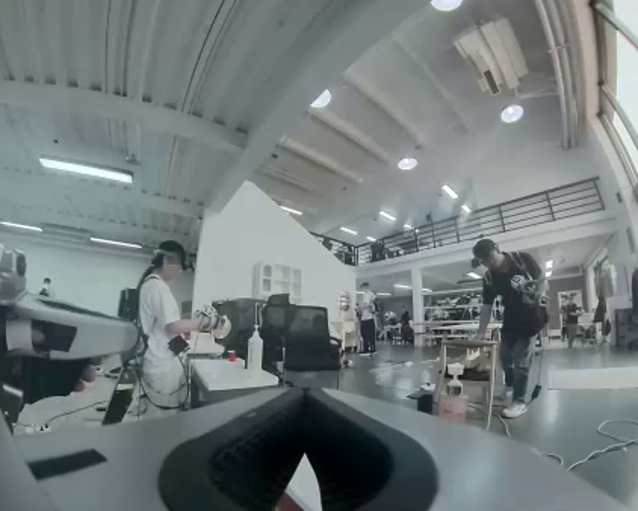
Is the gap between the camera and point (115, 148) smaller than 1.5 metres? Answer: No
Along the viewing direction, how far away is point (408, 203)? Tell me briefly. Answer: Close to 7.05 metres.
depth from camera for point (106, 197)
Tell me briefly. Answer: I'd estimate 2.73 metres.
Would you say point (392, 356) sits under 2 metres away from the camera? Answer: No
Could you figure out which of point (219, 254) and point (419, 371) is farther away? Tell me briefly. Answer: point (219, 254)
What's the z-distance of point (216, 154) from the camera? Tell me briefly. Answer: That's 2.45 metres.
